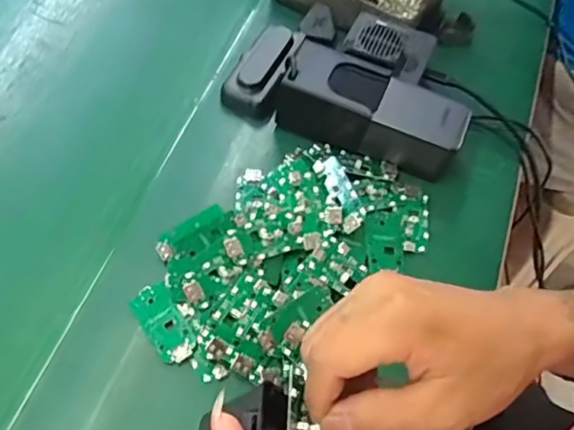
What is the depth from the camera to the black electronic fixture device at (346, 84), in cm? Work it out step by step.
Edges: (241, 56), (466, 133)
Physical size across the view ~ 21.6 cm
Apparent size = sqrt((466 - 241)**2 + (133 - 56)**2) = 238 px
Focal length ~ 550 px
Depth = focal length * physical size / apparent size = 550 * 21.6 / 238 = 49.9 cm
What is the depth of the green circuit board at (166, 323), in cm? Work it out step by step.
Edges: (143, 288), (184, 362)
Physical size across the view ~ 6.3 cm
Apparent size = sqrt((184 - 143)**2 + (362 - 288)**2) = 85 px
Depth = focal length * physical size / apparent size = 550 * 6.3 / 85 = 40.8 cm
